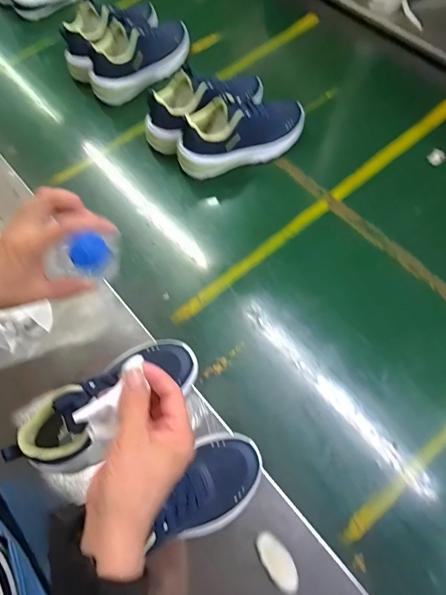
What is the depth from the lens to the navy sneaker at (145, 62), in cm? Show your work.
Edges: (90, 57), (187, 57)
Actual span across the line of sight ≈ 18.3 cm
Apparent span = 187 − 90 = 97 px
Focal length ≈ 380 px
Distance from the camera = focal length × actual span / apparent span = 380 × 18.3 / 97 = 71.7 cm
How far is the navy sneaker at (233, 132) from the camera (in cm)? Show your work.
Edges: (176, 148), (304, 111)
Actual span across the line of sight ≈ 22.0 cm
Apparent span = √((304 − 176)² + (148 − 111)²) = 133 px
Distance from the camera = focal length × actual span / apparent span = 380 × 22.0 / 133 = 62.9 cm
